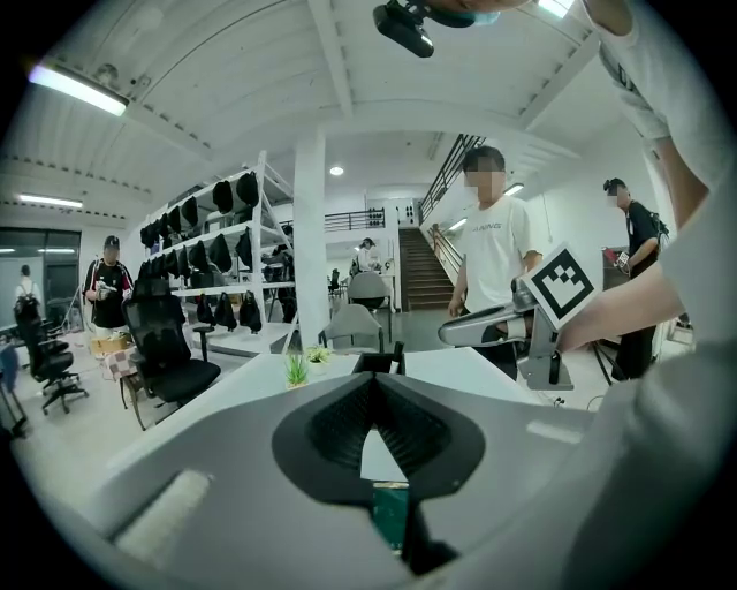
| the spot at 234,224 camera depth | 1.12 metres |
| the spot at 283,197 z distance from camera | 1.41 metres |
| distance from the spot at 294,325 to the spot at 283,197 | 1.19 metres |
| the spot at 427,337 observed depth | 2.02 metres |
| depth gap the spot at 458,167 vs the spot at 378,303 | 1.17 metres |
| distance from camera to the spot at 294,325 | 1.43 metres |
